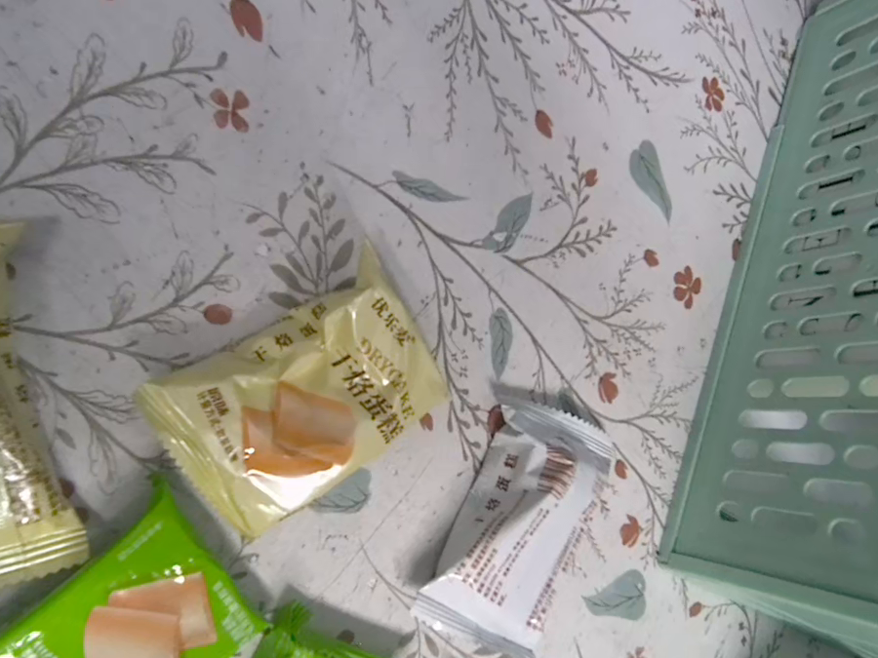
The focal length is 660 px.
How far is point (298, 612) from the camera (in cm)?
19.1
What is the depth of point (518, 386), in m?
0.241
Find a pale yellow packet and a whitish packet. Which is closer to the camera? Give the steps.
Pale yellow packet: at (273, 417), depth ≈ 17.9 cm
Whitish packet: at (488, 596), depth ≈ 21.5 cm
Depths: 17.9 < 21.5
Closer: pale yellow packet
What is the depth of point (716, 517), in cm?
26.0
